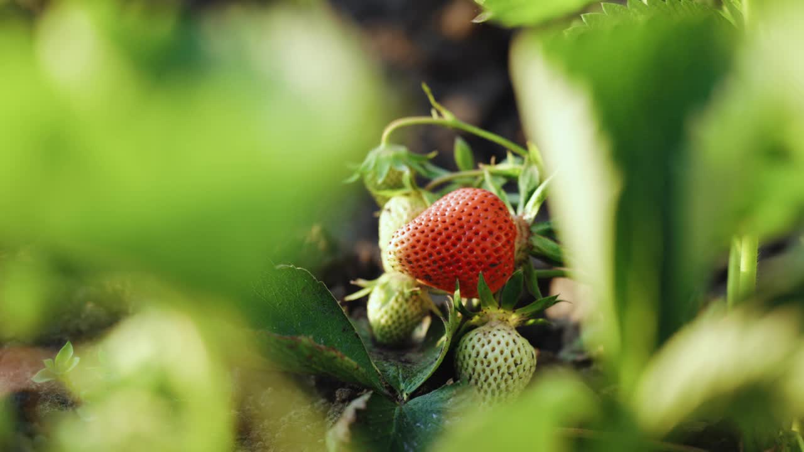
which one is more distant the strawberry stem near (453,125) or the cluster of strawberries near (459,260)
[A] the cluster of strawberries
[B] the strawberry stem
B
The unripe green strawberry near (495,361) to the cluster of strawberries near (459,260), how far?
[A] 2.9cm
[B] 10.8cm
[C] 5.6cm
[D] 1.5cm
A
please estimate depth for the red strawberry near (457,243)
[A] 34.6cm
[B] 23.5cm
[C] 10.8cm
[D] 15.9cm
B
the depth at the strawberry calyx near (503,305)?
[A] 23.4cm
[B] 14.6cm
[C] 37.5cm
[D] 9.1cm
A
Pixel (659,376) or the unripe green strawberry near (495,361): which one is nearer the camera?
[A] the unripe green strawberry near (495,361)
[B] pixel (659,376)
B
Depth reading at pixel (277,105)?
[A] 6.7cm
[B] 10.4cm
B
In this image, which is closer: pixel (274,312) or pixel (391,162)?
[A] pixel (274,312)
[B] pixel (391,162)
A
